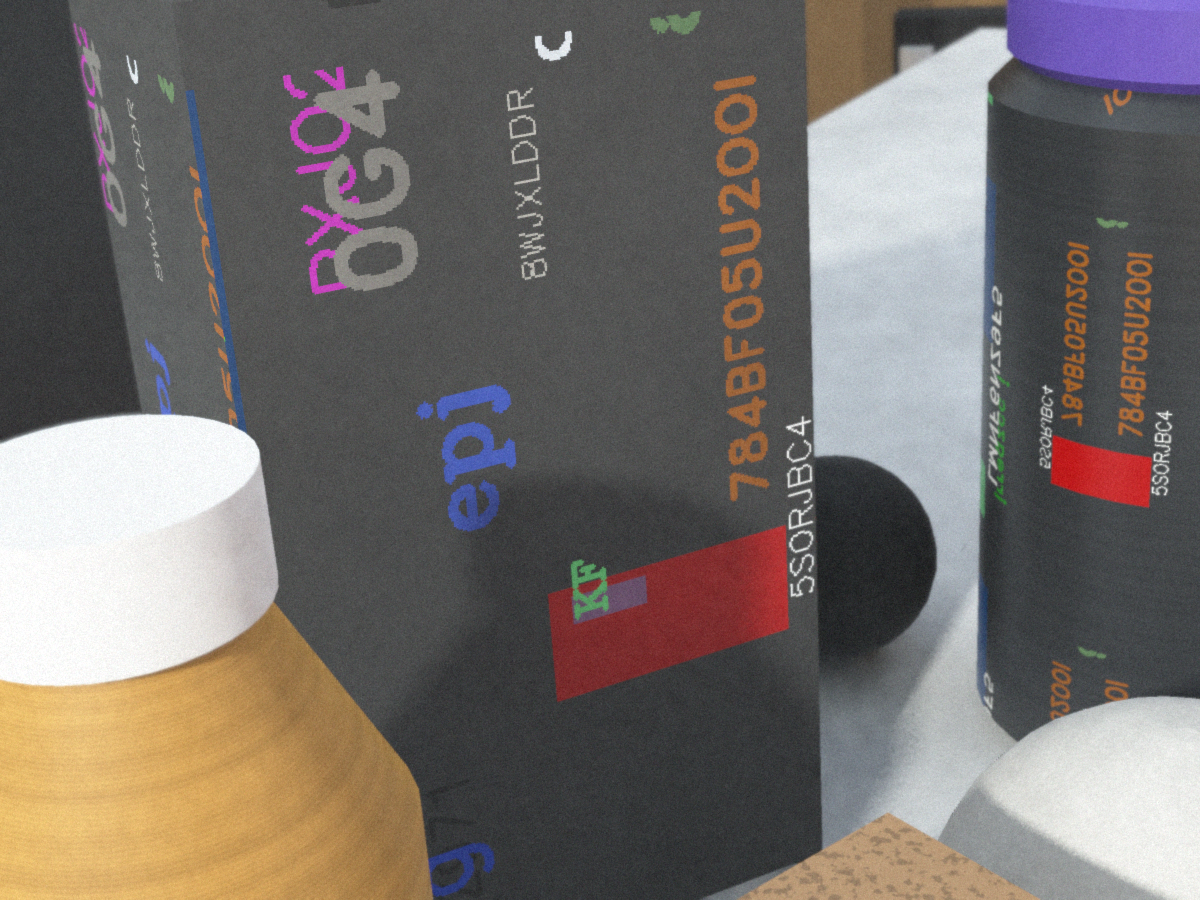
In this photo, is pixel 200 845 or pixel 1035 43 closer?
pixel 200 845

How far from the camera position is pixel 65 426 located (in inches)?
6.93

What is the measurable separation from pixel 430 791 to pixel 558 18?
0.385 ft

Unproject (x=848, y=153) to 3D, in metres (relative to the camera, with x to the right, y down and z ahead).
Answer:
(0.107, -0.128, 0.777)

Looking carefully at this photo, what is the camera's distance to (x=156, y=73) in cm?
23.7

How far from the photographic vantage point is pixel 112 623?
0.15 m

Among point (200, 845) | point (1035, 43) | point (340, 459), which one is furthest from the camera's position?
point (1035, 43)

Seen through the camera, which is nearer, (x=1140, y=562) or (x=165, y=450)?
(x=165, y=450)

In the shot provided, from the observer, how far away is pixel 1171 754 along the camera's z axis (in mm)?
224

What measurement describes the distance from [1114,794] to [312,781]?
10.6 cm

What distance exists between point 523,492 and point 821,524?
0.11 metres

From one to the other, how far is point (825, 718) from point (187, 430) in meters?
0.21

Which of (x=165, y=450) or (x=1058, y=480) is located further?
(x=1058, y=480)

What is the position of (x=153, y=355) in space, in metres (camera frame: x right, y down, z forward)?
(-0.071, -0.015, 0.286)

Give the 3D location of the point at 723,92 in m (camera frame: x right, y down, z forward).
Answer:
(0.018, -0.052, 0.260)

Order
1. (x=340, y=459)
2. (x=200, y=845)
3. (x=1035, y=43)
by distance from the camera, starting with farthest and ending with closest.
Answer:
(x=1035, y=43), (x=340, y=459), (x=200, y=845)

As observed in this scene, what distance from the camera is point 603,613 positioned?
280 mm

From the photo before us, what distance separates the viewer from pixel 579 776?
0.29 meters

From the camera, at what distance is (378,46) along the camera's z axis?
23.4cm

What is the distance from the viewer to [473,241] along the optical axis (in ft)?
0.82

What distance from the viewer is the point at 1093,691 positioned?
31.9 cm

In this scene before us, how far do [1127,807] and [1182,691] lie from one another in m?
0.10
